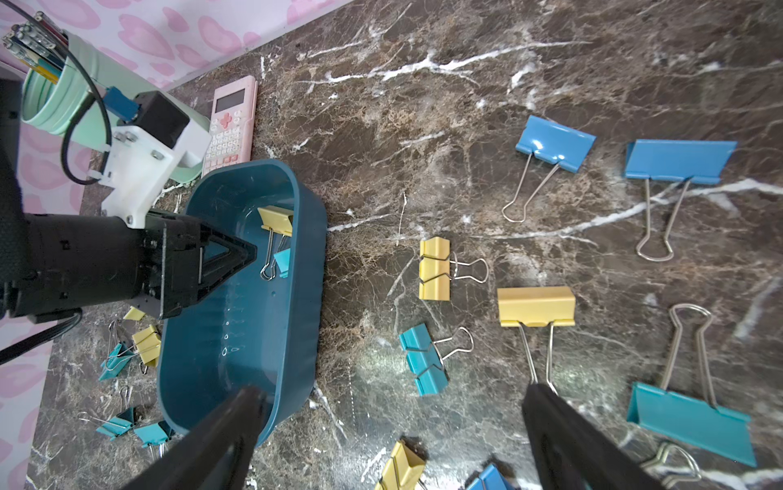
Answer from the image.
**Question:** Which item is closer to the fingertips of the robot's gripper, the pale yellow clip seen at (x=275, y=217) or the blue clip seen at (x=708, y=426)?
(A) the blue clip
(B) the pale yellow clip
**Answer:** (A)

**Question:** Would moving the gripper ahead by 9.8 inches leave its fingertips short of the teal clip seen at (x=425, y=359)?
(A) Yes
(B) No
**Answer:** (B)

**Question:** The pale yellow clip seen at (x=275, y=217) stays where it is. Does the teal clip seen at (x=425, y=359) need to be moved left or right to reach it?
(A) right
(B) left
**Answer:** (B)

